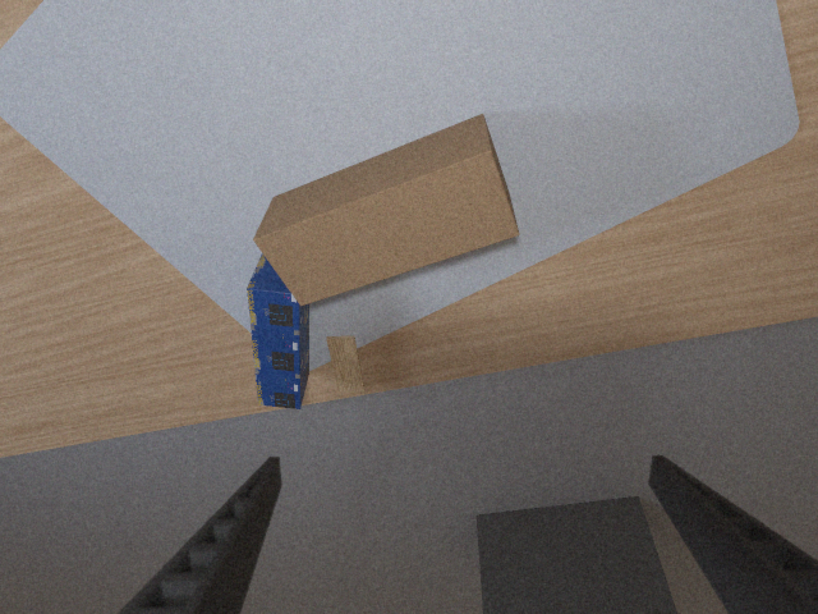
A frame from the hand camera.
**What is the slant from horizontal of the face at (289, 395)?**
Approximately 0°.

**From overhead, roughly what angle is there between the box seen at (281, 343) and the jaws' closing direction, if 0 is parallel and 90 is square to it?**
Approximately 83°.

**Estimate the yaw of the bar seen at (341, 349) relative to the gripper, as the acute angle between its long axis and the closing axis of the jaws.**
Approximately 86°.

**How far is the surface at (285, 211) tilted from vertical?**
Approximately 0°.

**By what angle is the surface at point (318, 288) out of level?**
Approximately 0°.

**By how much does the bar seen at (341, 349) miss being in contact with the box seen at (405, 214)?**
Approximately 102 mm.

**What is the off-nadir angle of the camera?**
Approximately 40°.

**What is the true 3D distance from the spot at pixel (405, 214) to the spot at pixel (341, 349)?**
Approximately 233 mm.

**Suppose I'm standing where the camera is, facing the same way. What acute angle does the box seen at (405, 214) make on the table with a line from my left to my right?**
Approximately 23°.

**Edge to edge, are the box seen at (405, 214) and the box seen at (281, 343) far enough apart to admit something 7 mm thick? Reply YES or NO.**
NO.

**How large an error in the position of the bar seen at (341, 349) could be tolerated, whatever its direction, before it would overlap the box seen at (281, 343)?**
Approximately 19 mm.

